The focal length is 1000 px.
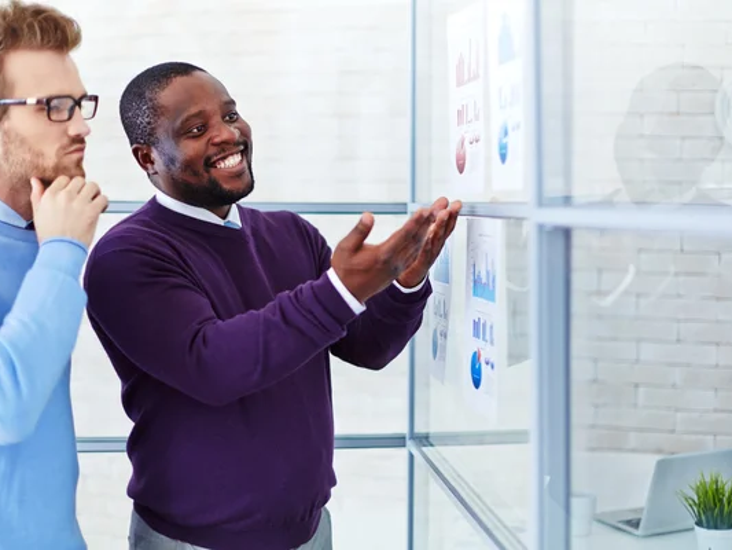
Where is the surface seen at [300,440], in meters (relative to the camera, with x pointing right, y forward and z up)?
(-0.11, 1.70, -0.28)

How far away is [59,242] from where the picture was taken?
51.9 inches

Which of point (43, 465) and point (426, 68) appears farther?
point (426, 68)

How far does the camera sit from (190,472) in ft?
5.39

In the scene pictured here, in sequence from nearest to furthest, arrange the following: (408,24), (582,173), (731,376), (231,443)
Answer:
1. (731,376)
2. (582,173)
3. (231,443)
4. (408,24)

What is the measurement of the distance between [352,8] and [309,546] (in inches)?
56.1

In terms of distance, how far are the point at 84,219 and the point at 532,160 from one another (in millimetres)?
647

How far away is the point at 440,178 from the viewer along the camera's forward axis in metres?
2.20

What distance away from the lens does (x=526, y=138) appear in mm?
1518

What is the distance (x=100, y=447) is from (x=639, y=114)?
192 centimetres

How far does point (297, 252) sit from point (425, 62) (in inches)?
28.5

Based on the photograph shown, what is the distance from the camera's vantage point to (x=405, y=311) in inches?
72.2

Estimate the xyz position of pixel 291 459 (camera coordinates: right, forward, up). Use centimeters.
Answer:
(-12, 168, -31)

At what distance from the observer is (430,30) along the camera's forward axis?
2317 millimetres

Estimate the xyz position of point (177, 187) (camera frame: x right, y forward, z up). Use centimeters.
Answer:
(-33, 173, 15)

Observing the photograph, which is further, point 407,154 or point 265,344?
point 407,154

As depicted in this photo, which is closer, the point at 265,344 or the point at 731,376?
the point at 731,376

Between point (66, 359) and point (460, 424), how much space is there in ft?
3.17

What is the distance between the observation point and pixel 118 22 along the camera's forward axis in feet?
8.58

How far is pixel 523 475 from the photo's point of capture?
5.15 ft

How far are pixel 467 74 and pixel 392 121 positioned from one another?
0.69 m

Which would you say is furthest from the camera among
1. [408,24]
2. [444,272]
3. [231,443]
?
[408,24]

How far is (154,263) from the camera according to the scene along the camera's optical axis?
1564mm
